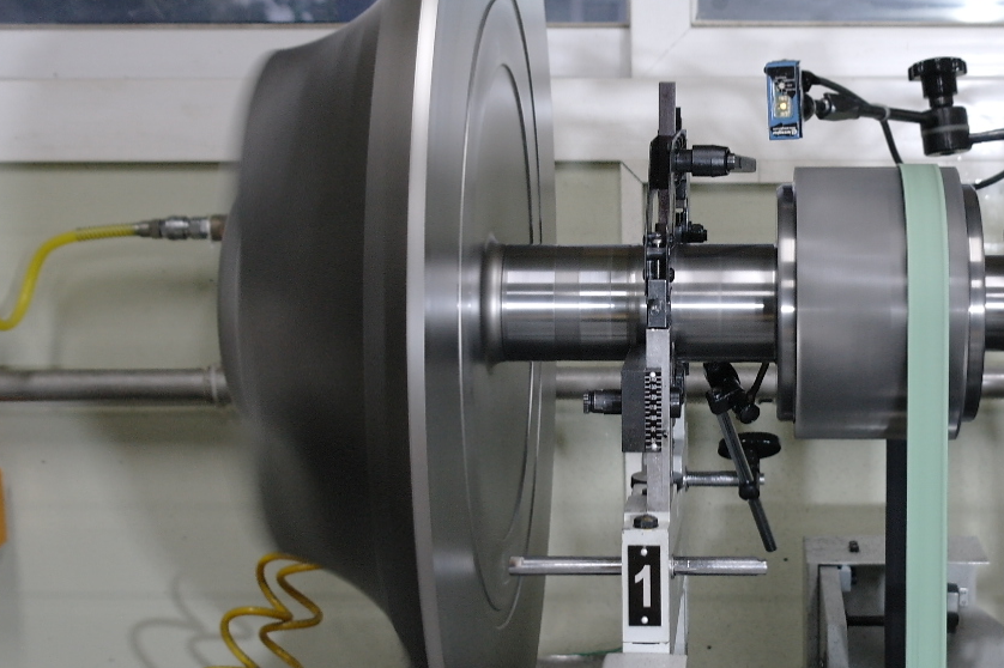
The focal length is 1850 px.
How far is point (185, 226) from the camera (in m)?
1.91
